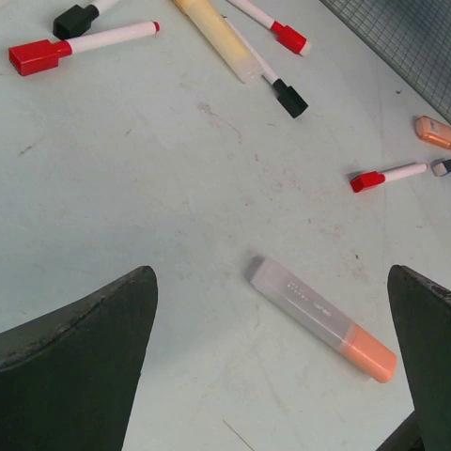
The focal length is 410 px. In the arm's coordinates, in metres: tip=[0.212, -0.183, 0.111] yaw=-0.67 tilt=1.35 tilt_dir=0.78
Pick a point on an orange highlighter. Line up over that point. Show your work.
Orange highlighter: at (273, 281)
Spot straight below the gripper: (184, 326)
Offset right in the image ≈ 0.054 m
Offset up in the image ≈ 0.032 m
Image right, in the arm's axes = (cos(yaw), sin(yaw)) = (cos(-0.67), sin(-0.67)) = (0.784, -0.621)
Image up, in the arm's axes = (-sin(yaw), cos(yaw)) = (0.621, 0.784)
Move = offset right · image right + offset up · image up = 0.054 · (0.784, -0.621) + 0.032 · (0.621, 0.784) = (0.062, -0.008) m
Target = tip + move = (0.212, -0.183) + (0.062, -0.008) = (0.274, -0.191) m
Length of the move = √(0.062² + (-0.008)²) = 0.063 m
Lined up to begin with (within 0.02 m)? 0.063 ≥ 0.02, so no
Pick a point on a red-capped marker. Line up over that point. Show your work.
Red-capped marker: at (36, 56)
Spot straight below the gripper: (184, 326)
Offset right in the image ≈ -0.109 m
Offset up in the image ≈ 0.146 m
Image right, in the arm's axes = (cos(yaw), sin(yaw)) = (cos(-0.67), sin(-0.67)) = (0.784, -0.621)
Image up, in the arm's axes = (-sin(yaw), cos(yaw)) = (0.621, 0.784)
Move = offset right · image right + offset up · image up = -0.109 · (0.784, -0.621) + 0.146 · (0.621, 0.784) = (0.005, 0.182) m
Target = tip + move = (0.212, -0.183) + (0.005, 0.182) = (0.217, -0.001) m
Length of the move = √(0.005² + 0.182²) = 0.182 m
Lined up to begin with (within 0.02 m)? 0.182 ≥ 0.02, so no
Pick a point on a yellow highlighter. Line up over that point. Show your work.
Yellow highlighter: at (243, 56)
Spot straight below the gripper: (184, 326)
Offset right in the image ≈ 0.023 m
Offset up in the image ≈ 0.212 m
Image right, in the arm's axes = (cos(yaw), sin(yaw)) = (cos(-0.67), sin(-0.67)) = (0.784, -0.621)
Image up, in the arm's axes = (-sin(yaw), cos(yaw)) = (0.621, 0.784)
Move = offset right · image right + offset up · image up = 0.023 · (0.784, -0.621) + 0.212 · (0.621, 0.784) = (0.150, 0.152) m
Target = tip + move = (0.212, -0.183) + (0.150, 0.152) = (0.362, -0.031) m
Length of the move = √(0.150² + 0.152²) = 0.214 m
Lined up to begin with (within 0.02 m)? 0.214 ≥ 0.02, so no
